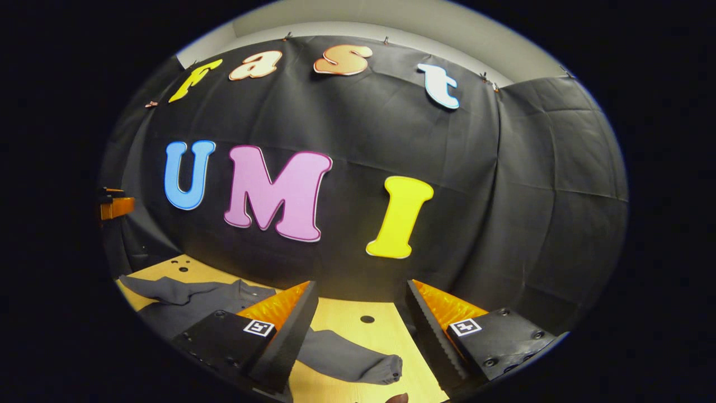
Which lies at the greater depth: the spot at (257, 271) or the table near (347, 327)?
The spot at (257, 271) is farther.

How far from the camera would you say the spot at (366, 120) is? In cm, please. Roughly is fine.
51 cm or so.

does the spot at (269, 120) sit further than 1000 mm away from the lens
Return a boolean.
false

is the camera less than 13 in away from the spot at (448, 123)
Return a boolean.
false

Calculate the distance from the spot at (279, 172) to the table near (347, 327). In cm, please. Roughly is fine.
Around 61 cm, point to point.

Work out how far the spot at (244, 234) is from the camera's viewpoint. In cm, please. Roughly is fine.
Approximately 53 cm.

